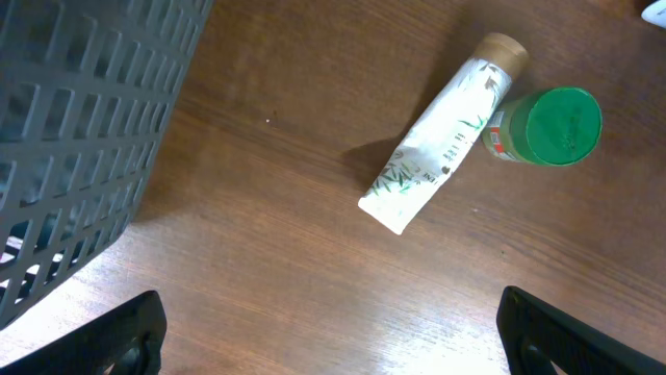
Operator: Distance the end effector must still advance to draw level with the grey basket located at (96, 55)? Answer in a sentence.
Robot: The axial distance from the jaws to the grey basket located at (96, 55) is 11.9 cm.
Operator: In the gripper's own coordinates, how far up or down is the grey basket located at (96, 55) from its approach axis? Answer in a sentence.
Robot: In the gripper's own frame, the vertical correction needed to align with the grey basket located at (96, 55) is 5.7 cm up.
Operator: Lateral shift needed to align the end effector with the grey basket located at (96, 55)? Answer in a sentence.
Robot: Measured sideways from the fingers, the position of the grey basket located at (96, 55) is 12.5 cm left.
